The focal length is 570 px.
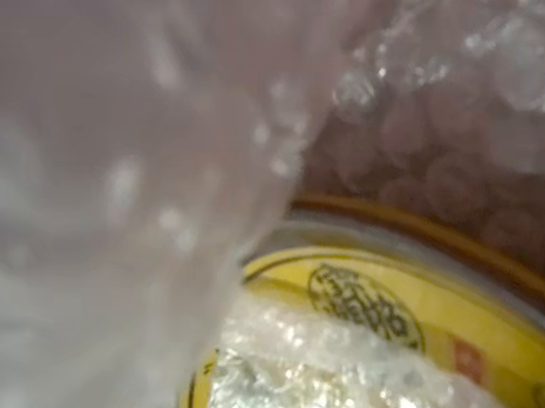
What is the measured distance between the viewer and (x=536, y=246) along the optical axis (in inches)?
2.82

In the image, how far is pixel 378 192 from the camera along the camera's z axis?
93 millimetres

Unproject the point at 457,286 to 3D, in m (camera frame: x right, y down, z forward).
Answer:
(0.026, 0.011, 0.076)

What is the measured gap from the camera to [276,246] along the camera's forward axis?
0.346 feet

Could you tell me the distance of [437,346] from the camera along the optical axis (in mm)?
82

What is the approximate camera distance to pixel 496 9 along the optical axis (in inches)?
2.72

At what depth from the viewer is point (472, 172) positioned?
0.254 feet

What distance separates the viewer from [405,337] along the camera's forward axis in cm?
8.7

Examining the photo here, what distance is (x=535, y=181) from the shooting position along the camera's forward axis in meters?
0.070

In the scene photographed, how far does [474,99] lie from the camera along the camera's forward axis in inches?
2.94
